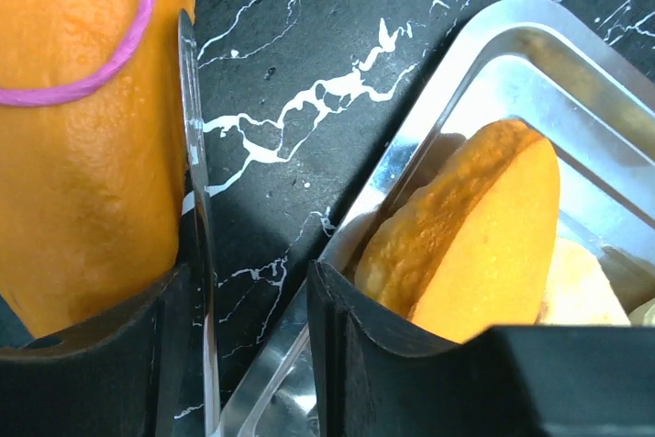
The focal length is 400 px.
Q: Which way is the metal tray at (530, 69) from the fingertips, left or right, and how far? Tell me briefly.
A: Best guess: 124 mm to the right.
Q: From the fingertips, how far forward (along the gripper axis) is the metal tray? Tell me briefly.
A: I'd say 80 mm.
